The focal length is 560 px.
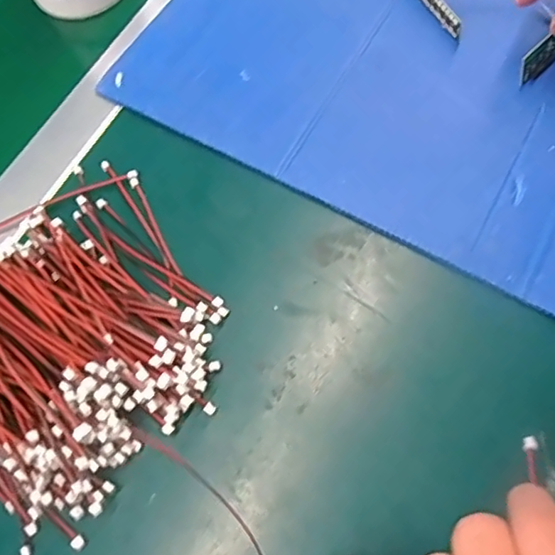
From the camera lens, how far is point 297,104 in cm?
34.1

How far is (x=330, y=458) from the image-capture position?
276 millimetres

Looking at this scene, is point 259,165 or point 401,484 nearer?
point 401,484

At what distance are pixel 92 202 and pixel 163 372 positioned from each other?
12.2 centimetres

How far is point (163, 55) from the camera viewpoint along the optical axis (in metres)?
0.37

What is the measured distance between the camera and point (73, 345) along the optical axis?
0.937ft

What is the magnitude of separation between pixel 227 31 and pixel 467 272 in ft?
0.74

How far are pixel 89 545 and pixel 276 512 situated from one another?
8.7cm

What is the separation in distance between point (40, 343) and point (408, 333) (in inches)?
7.20

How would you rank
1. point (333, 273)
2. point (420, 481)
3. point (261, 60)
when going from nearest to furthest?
point (420, 481), point (333, 273), point (261, 60)

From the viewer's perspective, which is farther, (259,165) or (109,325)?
(259,165)

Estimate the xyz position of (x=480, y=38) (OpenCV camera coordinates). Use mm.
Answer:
(130, -153, 332)

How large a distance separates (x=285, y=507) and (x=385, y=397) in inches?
2.71

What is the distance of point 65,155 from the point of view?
0.36m

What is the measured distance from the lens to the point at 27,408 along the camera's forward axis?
0.28 meters

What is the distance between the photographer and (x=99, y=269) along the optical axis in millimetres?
314

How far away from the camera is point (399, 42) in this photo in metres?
0.34

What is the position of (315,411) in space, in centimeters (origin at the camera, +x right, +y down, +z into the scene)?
(1.9, 6.6, 28.3)

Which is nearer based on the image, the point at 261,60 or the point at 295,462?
the point at 295,462

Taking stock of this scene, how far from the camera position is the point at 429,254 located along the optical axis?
11.65 inches

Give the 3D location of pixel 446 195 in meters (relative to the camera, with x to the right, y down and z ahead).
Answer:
(0.095, -0.046, 0.302)

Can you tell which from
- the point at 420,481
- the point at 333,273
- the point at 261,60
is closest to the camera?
the point at 420,481

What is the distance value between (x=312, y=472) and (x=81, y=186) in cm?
21.2
